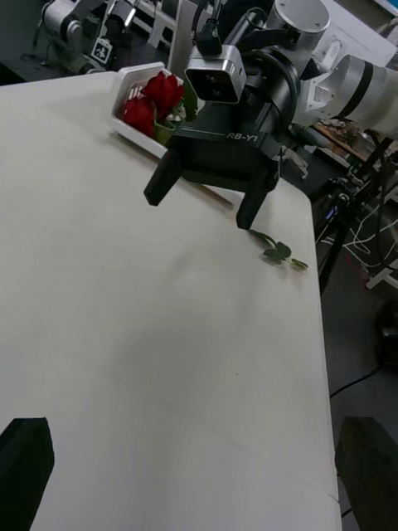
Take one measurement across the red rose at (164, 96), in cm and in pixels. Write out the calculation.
Real span ≈ 7.6 cm
Edge pixels: (151, 79), (173, 107)
Span in the image = sqrt((173 - 151)^2 + (107 - 79)^2) = 36 px
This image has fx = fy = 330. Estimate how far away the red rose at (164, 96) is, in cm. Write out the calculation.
Distance = focal length * real span / span in the image = 330 * 7.6 / 36 = 69.7 cm
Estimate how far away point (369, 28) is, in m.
2.121
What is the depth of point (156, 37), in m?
4.370
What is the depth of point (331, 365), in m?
1.855
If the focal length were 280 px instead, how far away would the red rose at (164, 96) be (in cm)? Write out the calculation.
Distance = focal length * real span / span in the image = 280 * 7.6 / 36 = 59.1 cm
